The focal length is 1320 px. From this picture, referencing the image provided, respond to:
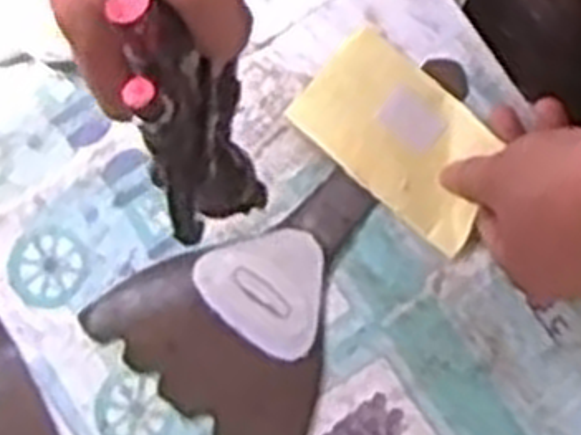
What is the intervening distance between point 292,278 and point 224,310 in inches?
1.44

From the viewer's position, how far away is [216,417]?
2.136 feet

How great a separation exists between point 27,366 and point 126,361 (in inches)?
1.95

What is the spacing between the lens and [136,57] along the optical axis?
0.452 m

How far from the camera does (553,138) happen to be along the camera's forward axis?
0.557 meters

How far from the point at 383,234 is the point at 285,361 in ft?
0.256

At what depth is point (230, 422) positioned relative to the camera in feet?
2.134

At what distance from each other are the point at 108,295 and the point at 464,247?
178 mm

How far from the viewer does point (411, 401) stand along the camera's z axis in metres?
0.640

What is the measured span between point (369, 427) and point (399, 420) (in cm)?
1.5

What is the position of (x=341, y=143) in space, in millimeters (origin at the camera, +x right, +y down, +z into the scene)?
(25, -37, 651)

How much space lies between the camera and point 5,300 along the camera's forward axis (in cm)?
67.3

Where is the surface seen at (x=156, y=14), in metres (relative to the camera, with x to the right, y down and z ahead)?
(-0.045, -0.068, 0.441)

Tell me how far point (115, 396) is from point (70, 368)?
26 millimetres

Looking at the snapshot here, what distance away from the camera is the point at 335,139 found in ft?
2.138

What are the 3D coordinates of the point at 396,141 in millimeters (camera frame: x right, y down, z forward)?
(52, -38, 650)

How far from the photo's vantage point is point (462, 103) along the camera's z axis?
651 millimetres

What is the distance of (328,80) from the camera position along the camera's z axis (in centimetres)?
65.8
